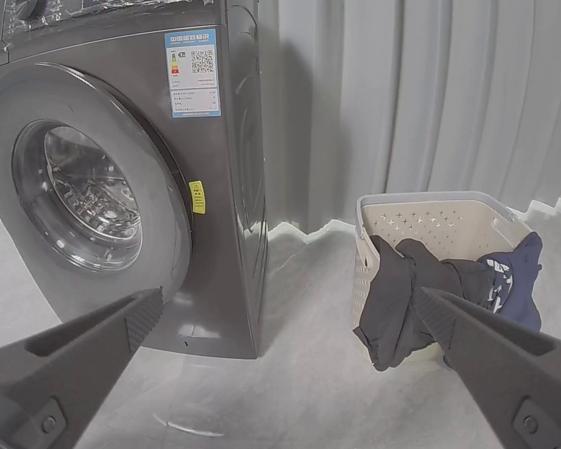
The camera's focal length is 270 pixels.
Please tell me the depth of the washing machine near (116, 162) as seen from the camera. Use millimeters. about 346mm
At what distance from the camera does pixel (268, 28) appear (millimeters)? about 684mm
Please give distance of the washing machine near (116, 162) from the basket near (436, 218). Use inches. about 28.4in
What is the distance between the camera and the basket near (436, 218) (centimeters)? about 66.5cm
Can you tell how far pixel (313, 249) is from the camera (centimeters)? about 103.2cm
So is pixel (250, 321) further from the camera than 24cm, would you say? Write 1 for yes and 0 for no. 1
